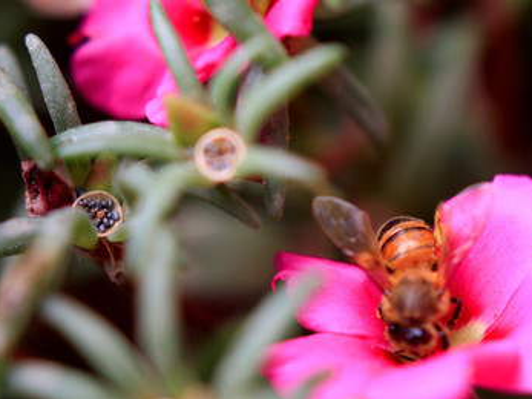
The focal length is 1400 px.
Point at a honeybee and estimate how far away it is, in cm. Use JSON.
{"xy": [403, 270], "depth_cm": 12.3}
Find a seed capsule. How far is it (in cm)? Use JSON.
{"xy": [220, 154], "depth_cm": 11.3}
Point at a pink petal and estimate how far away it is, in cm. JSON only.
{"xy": [503, 241], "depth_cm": 12.3}
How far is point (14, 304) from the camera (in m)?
0.099
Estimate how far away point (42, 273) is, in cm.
10.1
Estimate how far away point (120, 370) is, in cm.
10.0
